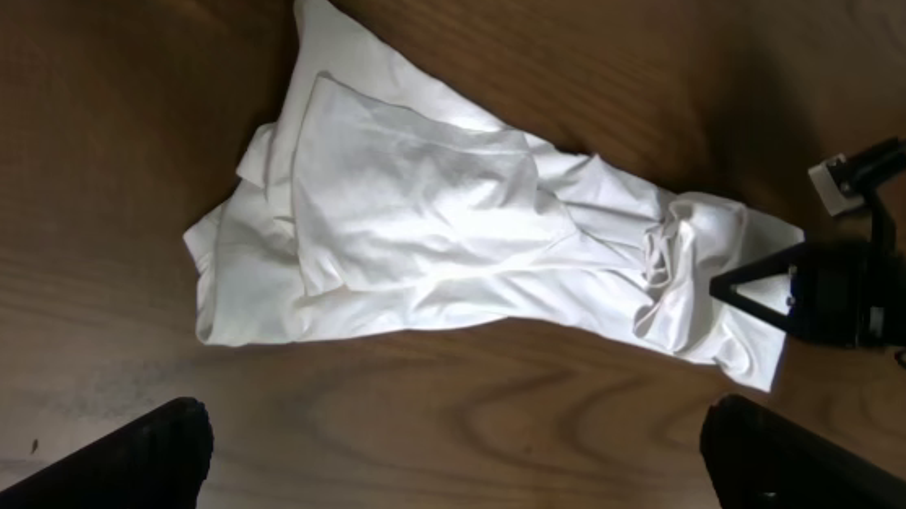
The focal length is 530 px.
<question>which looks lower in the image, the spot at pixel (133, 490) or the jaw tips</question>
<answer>the spot at pixel (133, 490)</answer>
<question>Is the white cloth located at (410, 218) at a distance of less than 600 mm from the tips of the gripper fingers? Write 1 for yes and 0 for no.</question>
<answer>1</answer>
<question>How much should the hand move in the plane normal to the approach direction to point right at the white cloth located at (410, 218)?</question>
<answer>31 mm left and 66 mm down</answer>
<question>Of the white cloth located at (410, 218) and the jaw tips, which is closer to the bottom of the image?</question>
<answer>the jaw tips</answer>
